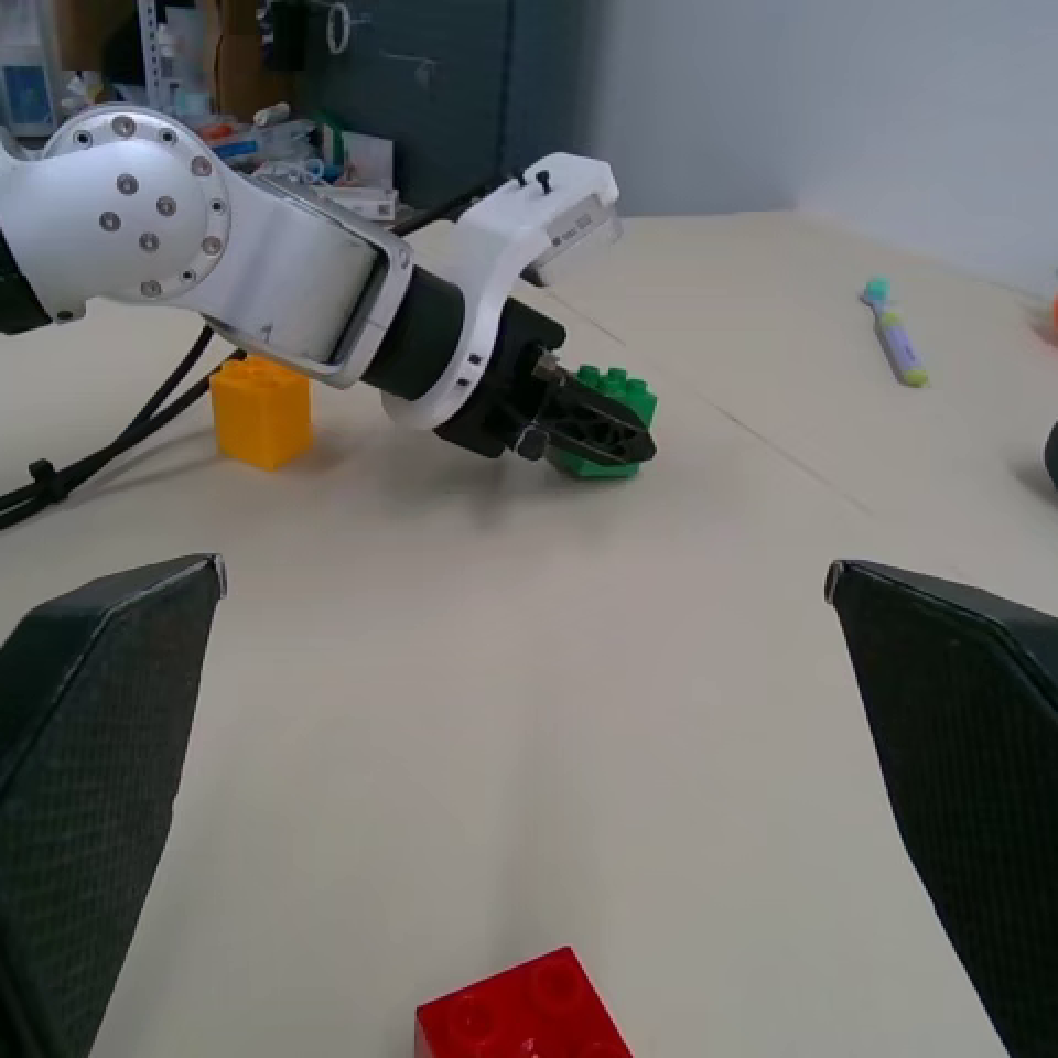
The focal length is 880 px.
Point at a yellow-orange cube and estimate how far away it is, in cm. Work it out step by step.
Location: (263, 411)
Edges: (215, 415), (312, 411)
Apparent span = √((312 - 215)² + (415 - 411)²) = 97 px
True span ≈ 4.0 cm
Depth = focal length · true span / apparent span = 880 · 4.0 / 97 = 36.3 cm
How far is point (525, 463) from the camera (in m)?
0.386
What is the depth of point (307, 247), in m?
0.282
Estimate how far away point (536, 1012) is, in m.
0.142
